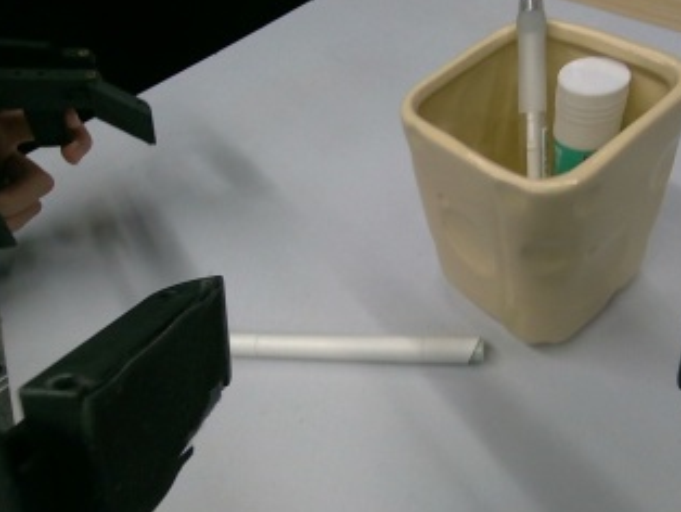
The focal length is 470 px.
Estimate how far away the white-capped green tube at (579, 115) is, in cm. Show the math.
Actual span ≈ 2.3 cm
Edges: (556, 114), (621, 119)
Span in the image = √((621 − 556)² + (119 − 114)²) = 65 px
Depth = focal length × actual span ÷ span in the image = 470 × 2.3 ÷ 65 = 16.6 cm
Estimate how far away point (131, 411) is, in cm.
6.0
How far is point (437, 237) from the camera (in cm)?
21.5
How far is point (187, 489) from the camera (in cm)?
21.9
